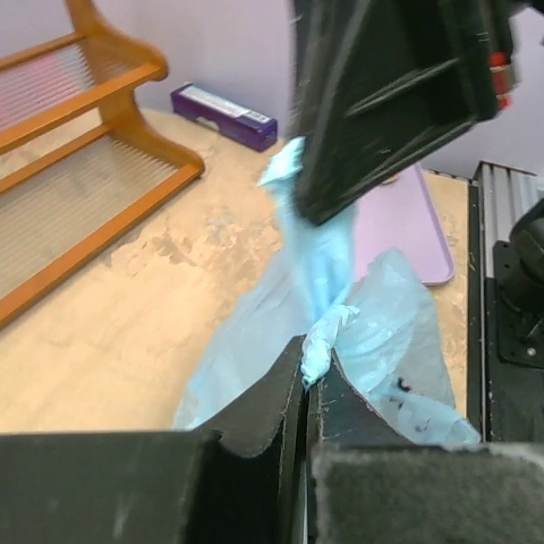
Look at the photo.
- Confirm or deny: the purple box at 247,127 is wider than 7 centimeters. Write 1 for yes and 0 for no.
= 0
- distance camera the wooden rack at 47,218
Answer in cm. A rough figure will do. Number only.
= 57
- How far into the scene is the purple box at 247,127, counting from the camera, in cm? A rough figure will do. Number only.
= 70
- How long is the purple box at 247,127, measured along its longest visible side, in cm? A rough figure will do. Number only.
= 20
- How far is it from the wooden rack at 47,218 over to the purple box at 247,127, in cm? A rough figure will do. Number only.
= 31
